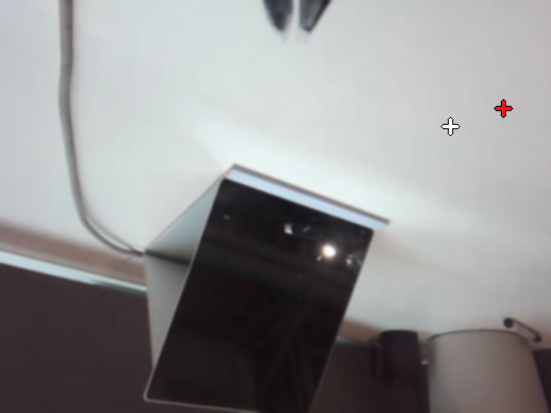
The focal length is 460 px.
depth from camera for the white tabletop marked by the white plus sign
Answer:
around 36.5 centimeters
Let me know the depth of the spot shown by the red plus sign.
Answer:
around 34.5 centimeters
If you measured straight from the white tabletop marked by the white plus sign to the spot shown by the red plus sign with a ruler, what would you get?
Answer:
around 3.8 centimeters
